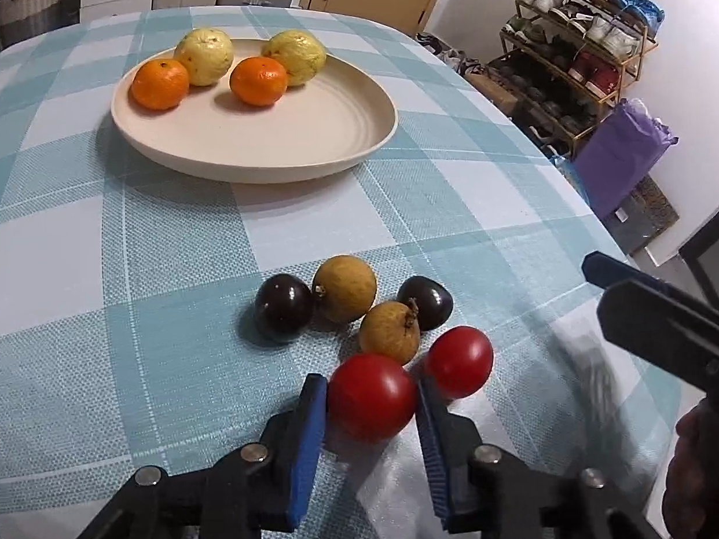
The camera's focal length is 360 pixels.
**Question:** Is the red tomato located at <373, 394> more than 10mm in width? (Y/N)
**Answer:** Y

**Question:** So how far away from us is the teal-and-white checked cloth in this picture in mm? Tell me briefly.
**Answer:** Roughly 121mm.

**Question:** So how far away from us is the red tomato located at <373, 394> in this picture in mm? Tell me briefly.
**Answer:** 112mm or so.

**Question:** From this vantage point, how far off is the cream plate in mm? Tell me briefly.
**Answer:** The camera is 232mm from the cream plate.

